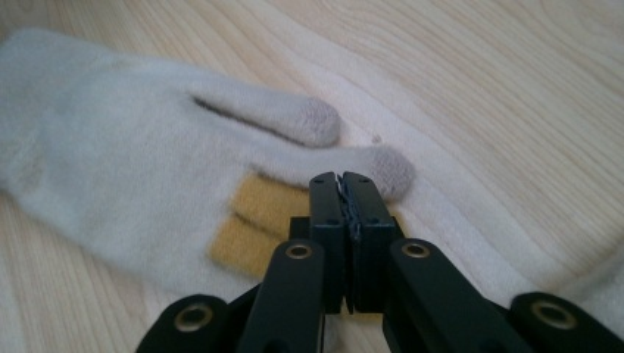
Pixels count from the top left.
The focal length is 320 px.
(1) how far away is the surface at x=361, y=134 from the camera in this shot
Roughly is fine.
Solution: Approximately 5 inches
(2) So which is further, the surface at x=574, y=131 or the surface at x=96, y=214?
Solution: The surface at x=574, y=131
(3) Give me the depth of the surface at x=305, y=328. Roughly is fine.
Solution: Approximately 2 inches
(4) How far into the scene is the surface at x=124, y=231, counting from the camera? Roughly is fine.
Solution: Approximately 4 inches
